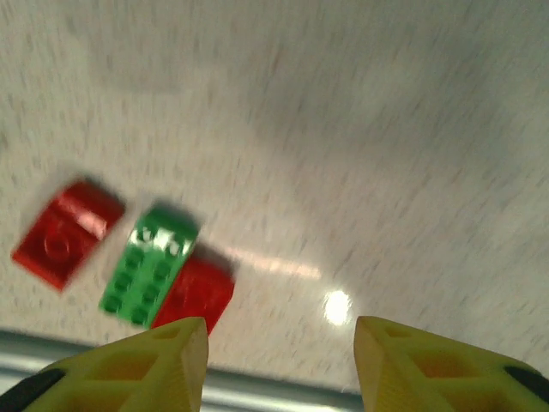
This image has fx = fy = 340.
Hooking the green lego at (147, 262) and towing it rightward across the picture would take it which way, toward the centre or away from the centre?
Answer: Toward the centre.
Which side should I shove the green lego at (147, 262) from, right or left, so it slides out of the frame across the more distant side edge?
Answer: Left.
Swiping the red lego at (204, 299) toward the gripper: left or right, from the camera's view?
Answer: Right.
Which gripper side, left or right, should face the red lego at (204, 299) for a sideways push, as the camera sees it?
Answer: Left.
